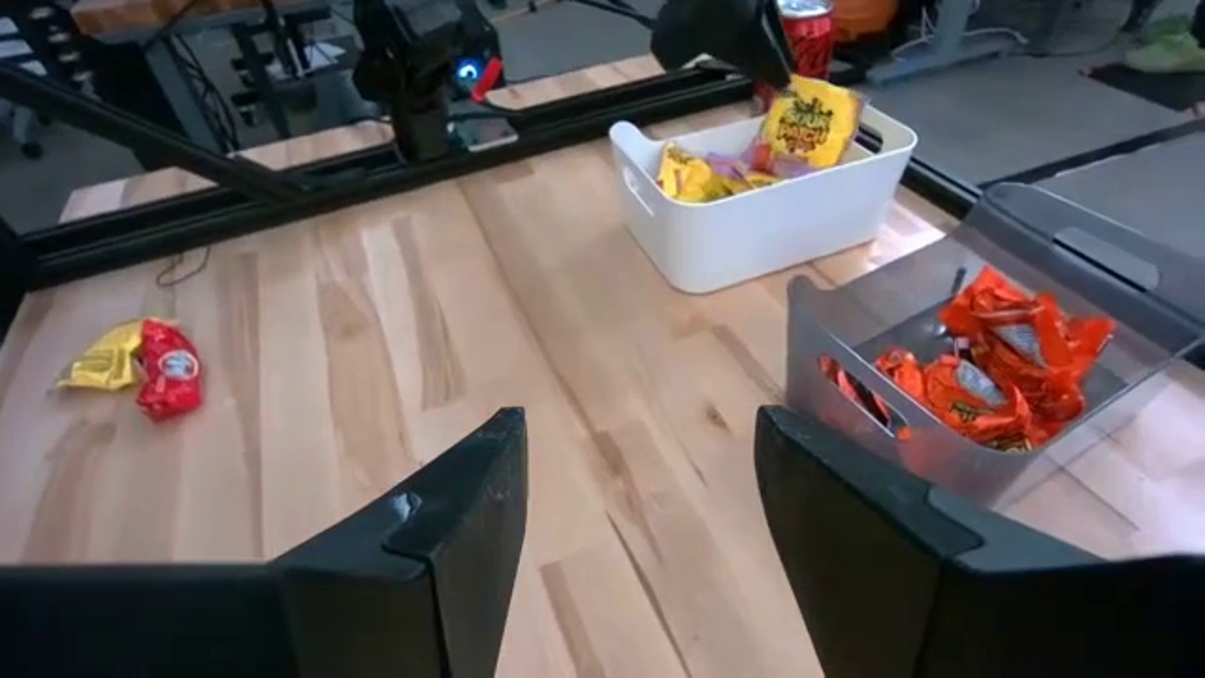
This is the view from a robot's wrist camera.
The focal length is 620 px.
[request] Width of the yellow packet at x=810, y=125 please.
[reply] 6.3 centimeters.
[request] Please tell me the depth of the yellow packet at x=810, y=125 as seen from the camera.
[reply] 45.0 centimeters.
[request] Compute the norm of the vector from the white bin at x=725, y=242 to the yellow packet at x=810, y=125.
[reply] 12.2 centimeters.
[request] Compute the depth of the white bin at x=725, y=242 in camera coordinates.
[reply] 41.2 centimeters.
